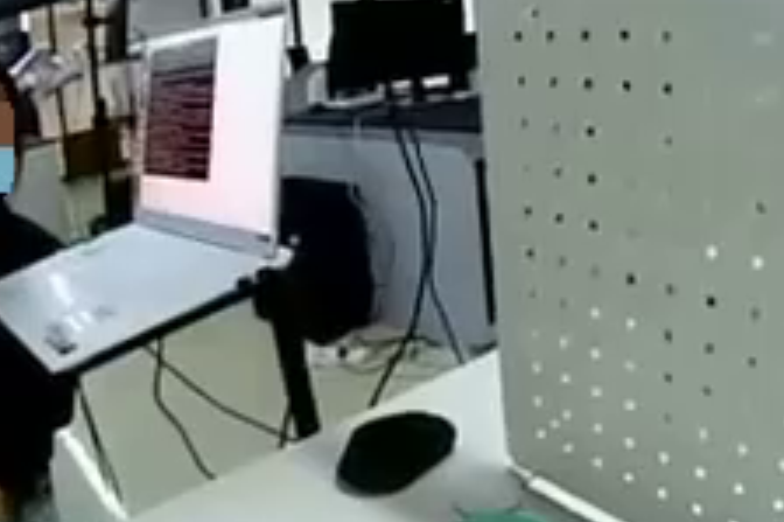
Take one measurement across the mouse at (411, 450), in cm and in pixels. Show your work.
True size: about 8.7 cm
Endpoints: (342, 464), (451, 442)
Size in pixels = sqrt((451 - 342)^2 + (464 - 442)^2) = 111 px
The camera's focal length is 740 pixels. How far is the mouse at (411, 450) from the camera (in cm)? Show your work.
Distance from the camera = focal length * true size / size in pixels = 740 * 8.7 / 111 = 58.0 cm
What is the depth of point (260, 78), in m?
0.676
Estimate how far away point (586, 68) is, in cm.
37.9
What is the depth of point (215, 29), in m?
0.731
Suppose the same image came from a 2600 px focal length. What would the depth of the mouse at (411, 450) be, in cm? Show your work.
Distance from the camera = focal length * true size / size in pixels = 2600 * 8.7 / 111 = 203.8 cm
